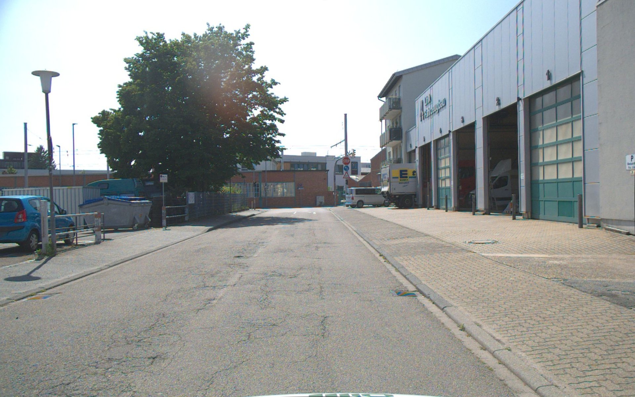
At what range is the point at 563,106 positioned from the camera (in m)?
19.1

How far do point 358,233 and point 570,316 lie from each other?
15.4 meters

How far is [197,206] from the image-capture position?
31999 mm

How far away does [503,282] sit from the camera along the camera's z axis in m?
8.61

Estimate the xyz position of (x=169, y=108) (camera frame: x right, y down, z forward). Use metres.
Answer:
(-10.69, -5.81, 37.25)

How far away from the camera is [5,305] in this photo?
26.6 ft

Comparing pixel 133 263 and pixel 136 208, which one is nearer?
pixel 133 263

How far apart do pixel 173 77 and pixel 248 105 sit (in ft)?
17.0

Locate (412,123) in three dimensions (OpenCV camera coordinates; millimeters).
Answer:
(8304, -6342, 49559)

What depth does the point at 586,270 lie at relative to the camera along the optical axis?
9.69m

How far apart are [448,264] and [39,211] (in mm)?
10241

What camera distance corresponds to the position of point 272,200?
77.8 metres

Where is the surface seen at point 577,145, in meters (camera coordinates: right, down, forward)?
(8.63, -1.62, 18.07)

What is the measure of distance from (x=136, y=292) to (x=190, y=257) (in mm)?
4756

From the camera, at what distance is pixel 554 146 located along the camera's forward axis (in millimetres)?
19890

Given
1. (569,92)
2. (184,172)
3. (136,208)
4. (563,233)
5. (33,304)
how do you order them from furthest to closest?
(184,172), (136,208), (569,92), (563,233), (33,304)

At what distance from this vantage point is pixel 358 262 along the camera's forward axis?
1242cm

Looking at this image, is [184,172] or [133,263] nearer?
[133,263]

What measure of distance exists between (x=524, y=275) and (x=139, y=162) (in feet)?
91.8

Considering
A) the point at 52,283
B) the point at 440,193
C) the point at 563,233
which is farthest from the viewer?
the point at 440,193

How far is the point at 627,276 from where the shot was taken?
8959mm

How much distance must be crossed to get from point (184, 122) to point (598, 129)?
25.7 meters

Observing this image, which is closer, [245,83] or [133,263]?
[133,263]
